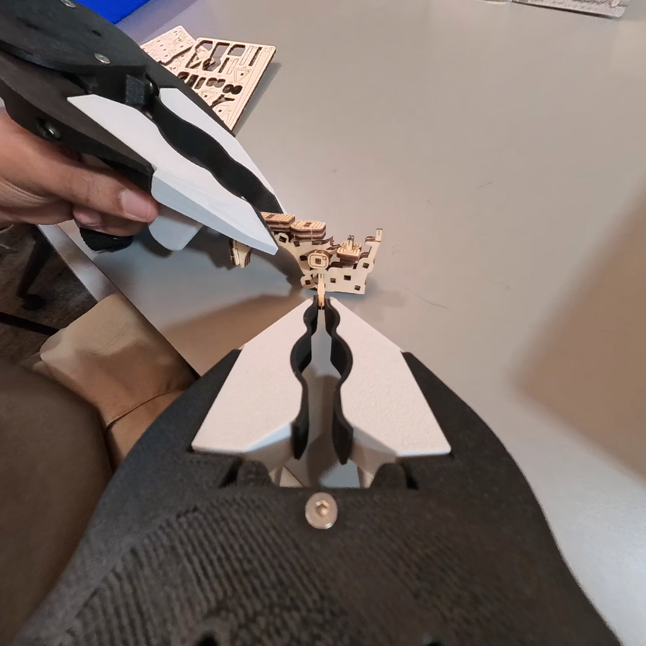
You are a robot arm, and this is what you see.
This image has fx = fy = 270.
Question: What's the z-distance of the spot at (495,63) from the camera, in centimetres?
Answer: 22.7 centimetres.

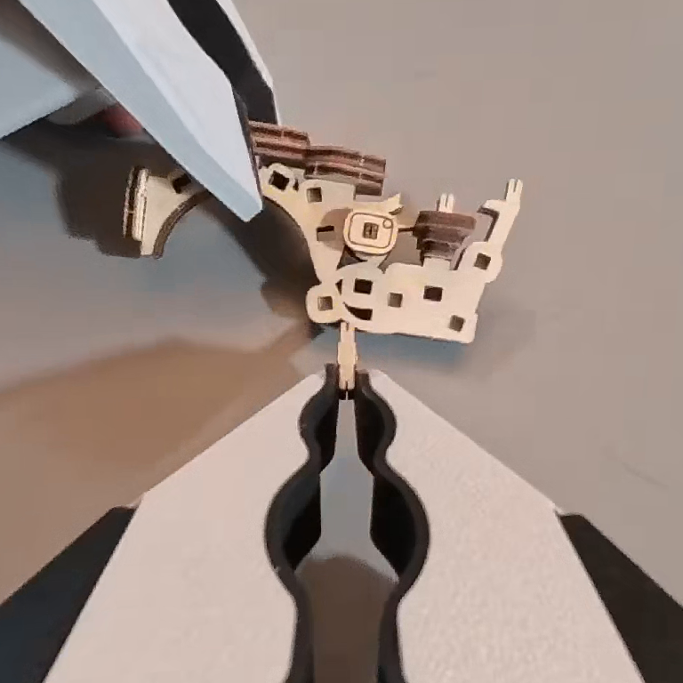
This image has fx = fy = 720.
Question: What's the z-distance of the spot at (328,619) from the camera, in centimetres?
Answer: 14.3 centimetres.

